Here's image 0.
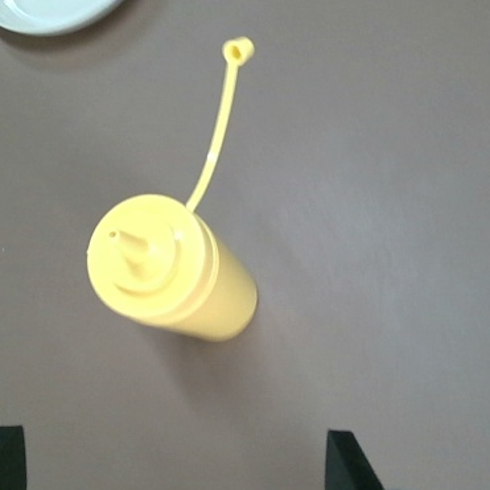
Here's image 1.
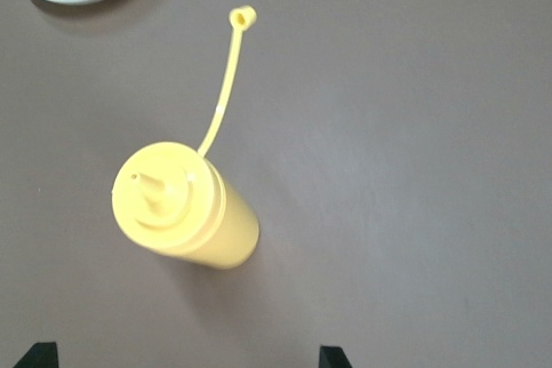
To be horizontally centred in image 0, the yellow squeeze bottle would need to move right.
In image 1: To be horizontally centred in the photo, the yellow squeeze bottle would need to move right.
